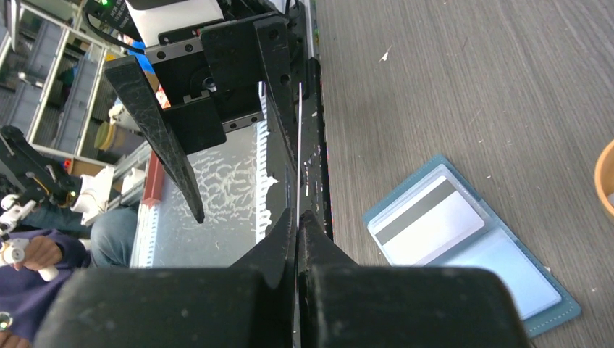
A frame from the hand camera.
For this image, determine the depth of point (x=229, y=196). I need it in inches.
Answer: 20.8 in
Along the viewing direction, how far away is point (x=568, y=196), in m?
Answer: 0.231 m
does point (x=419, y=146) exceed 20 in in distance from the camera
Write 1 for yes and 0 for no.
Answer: 0
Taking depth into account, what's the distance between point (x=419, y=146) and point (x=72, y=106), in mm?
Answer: 3993 mm
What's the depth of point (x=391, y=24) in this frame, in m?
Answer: 0.393 m
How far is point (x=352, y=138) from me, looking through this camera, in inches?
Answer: 15.2 in
